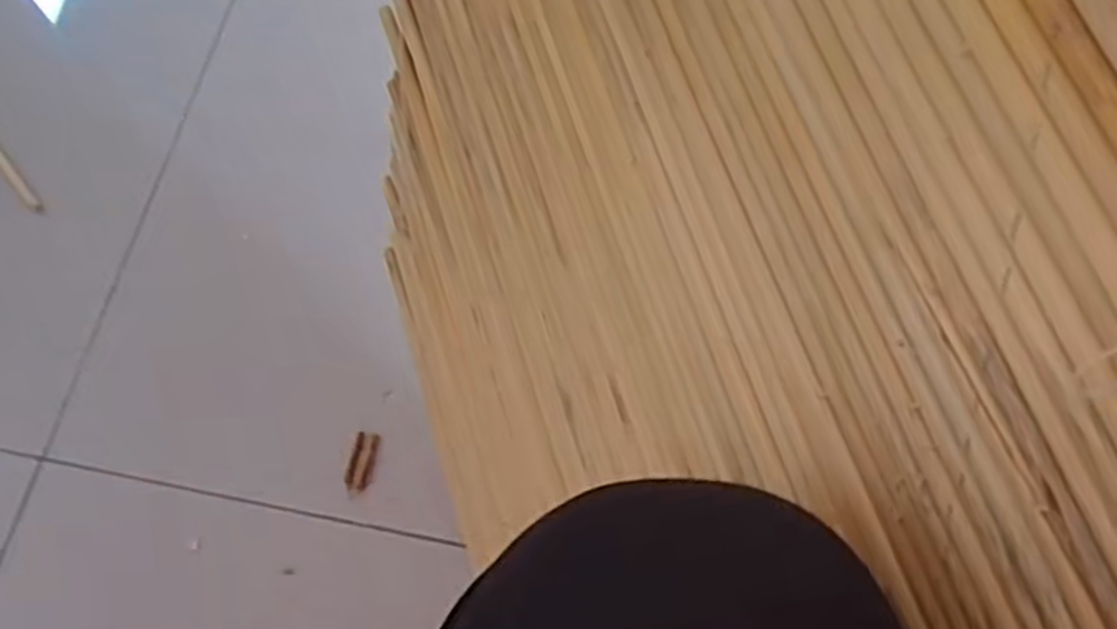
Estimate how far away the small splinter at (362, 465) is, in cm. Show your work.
Edges: (368, 432), (354, 493)
Actual size ≈ 4.2 cm
Size in the image = √((368 − 354)² + (493 − 432)²) = 63 px
Focal length ≈ 950 px
Distance from the camera = focal length × actual size ÷ size in the image = 950 × 4.2 ÷ 63 = 63.3 cm
